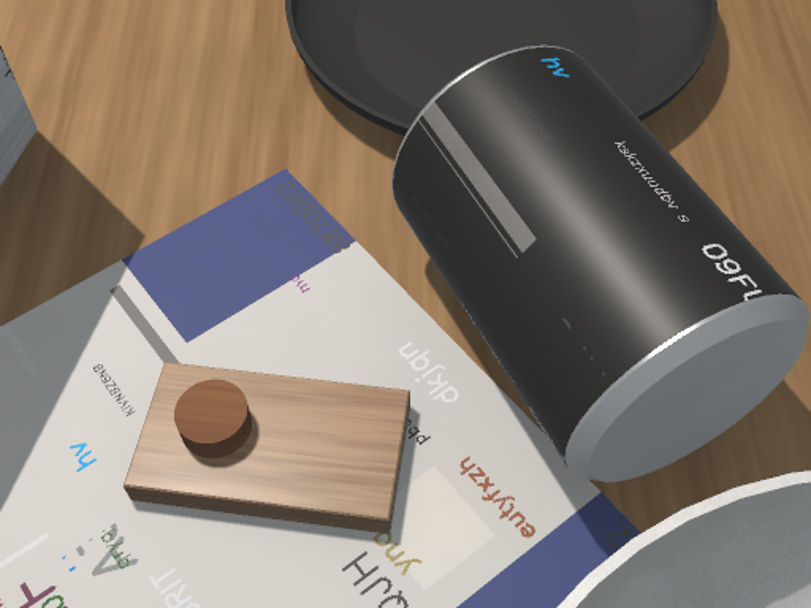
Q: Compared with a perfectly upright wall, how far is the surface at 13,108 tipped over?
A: 0°.
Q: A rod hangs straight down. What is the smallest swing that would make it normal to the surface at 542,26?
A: 0°.
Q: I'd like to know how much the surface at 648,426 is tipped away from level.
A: 90°.
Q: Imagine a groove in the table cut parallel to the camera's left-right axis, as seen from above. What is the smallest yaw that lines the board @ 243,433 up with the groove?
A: 8°.
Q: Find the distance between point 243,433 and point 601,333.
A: 10.6 centimetres.
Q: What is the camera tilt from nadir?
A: 35°.
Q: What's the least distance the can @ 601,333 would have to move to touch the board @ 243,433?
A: 2.7 centimetres.
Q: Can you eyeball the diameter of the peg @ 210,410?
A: 2.1 centimetres.
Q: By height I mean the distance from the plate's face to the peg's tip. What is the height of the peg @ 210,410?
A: 0.9 centimetres.
